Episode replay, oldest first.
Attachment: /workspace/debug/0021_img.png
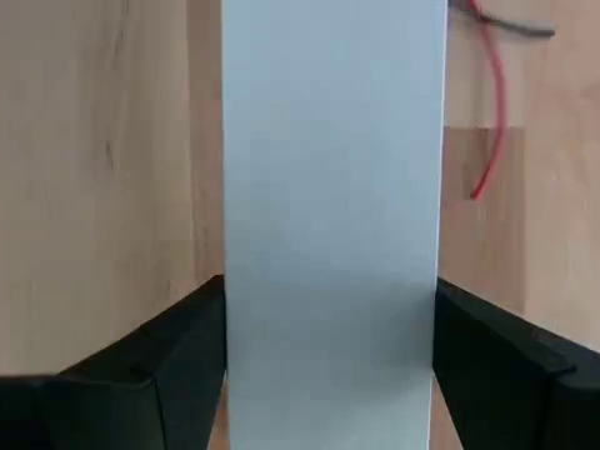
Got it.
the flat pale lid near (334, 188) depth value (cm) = 9
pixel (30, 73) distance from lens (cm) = 15
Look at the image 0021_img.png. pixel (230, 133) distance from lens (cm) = 9
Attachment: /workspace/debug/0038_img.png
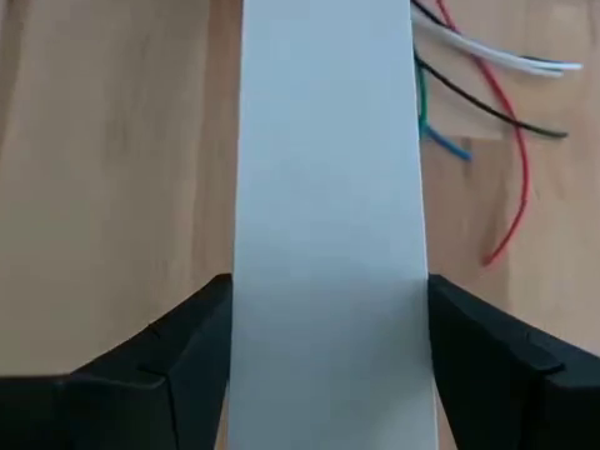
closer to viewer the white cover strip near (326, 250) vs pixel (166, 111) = white cover strip near (326, 250)
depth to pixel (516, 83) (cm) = 18
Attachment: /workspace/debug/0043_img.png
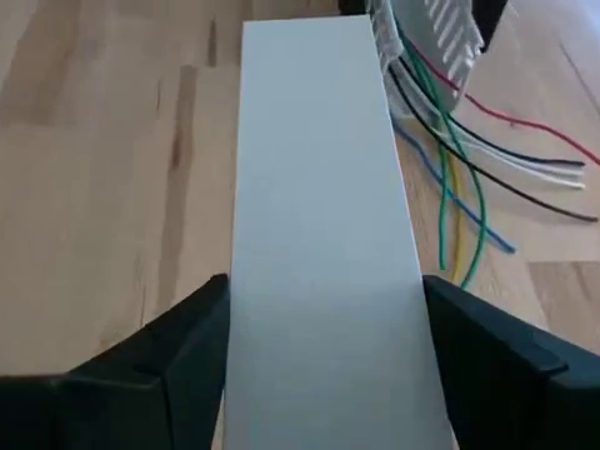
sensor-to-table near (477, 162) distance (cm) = 23
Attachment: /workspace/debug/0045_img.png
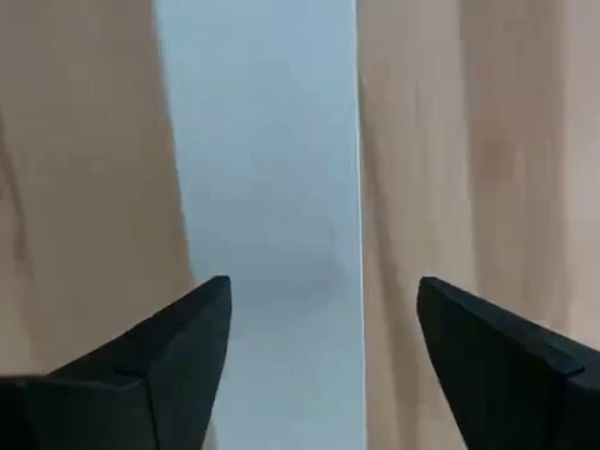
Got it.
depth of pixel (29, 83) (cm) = 14
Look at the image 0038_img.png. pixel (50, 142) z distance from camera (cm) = 16
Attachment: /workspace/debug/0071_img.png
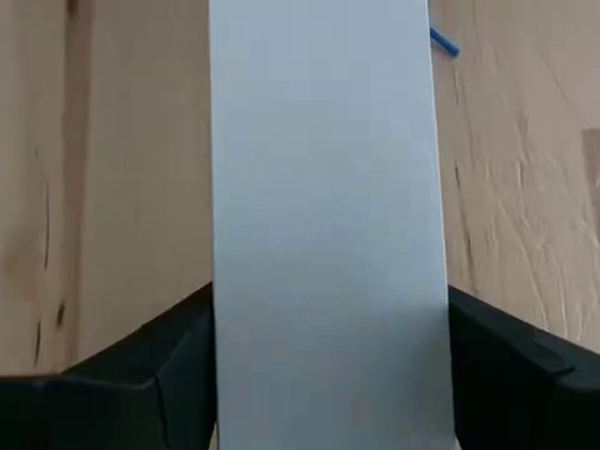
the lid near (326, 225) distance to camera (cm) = 8
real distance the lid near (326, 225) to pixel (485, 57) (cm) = 10
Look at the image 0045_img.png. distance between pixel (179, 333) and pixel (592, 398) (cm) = 6
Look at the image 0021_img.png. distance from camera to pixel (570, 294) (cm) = 16
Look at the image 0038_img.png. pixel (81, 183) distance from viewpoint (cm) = 16
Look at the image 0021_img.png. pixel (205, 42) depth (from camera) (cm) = 15
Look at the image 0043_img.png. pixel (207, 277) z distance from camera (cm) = 18
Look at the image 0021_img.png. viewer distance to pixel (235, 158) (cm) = 9
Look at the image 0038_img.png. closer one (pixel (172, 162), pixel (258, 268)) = pixel (258, 268)
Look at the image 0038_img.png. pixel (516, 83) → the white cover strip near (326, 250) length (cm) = 14
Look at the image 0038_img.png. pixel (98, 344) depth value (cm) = 15
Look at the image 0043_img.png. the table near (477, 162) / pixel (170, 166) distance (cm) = 17
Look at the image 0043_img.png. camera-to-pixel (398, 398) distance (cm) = 8
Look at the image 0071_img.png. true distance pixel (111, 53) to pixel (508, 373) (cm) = 15
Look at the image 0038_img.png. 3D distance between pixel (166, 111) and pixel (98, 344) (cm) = 10
